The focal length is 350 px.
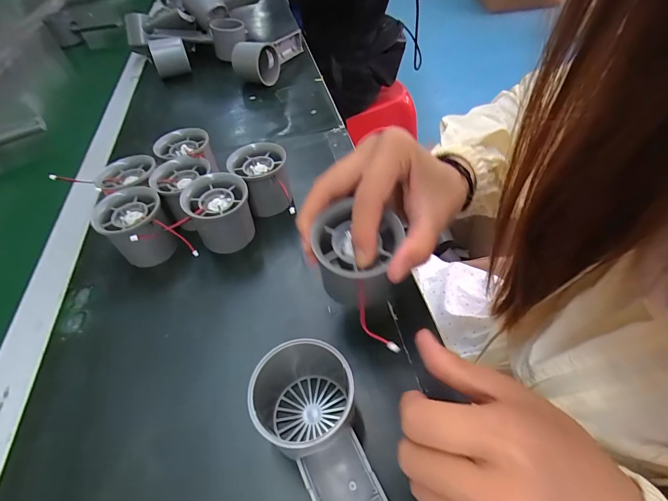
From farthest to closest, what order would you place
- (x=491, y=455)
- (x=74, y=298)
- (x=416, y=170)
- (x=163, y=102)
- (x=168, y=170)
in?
1. (x=163, y=102)
2. (x=168, y=170)
3. (x=74, y=298)
4. (x=416, y=170)
5. (x=491, y=455)

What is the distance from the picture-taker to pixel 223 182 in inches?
12.64

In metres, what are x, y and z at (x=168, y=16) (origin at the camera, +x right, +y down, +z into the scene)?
(-0.277, -0.392, 0.585)

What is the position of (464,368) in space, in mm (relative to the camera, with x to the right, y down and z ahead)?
(68, 61, 182)

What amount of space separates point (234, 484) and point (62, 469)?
0.108 metres

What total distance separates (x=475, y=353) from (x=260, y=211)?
311 mm

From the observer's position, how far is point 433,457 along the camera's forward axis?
5.90 inches

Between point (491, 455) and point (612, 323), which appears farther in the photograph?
point (612, 323)

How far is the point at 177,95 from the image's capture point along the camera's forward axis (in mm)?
570

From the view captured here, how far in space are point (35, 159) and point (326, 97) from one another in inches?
17.54

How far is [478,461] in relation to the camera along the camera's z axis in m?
0.137

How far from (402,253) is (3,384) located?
0.310 meters

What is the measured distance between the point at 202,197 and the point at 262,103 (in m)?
0.269

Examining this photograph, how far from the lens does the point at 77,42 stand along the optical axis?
782 millimetres

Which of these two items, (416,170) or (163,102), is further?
(163,102)

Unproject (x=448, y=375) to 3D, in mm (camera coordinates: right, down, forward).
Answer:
(60, 65, 183)

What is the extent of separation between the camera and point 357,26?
0.854 meters

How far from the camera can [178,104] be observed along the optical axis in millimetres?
561

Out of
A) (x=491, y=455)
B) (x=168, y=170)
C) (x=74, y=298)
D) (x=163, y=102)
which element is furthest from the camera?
(x=163, y=102)

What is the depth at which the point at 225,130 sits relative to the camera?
1.587ft

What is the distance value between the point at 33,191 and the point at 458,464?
0.679 meters

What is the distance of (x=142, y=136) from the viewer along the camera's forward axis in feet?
1.552
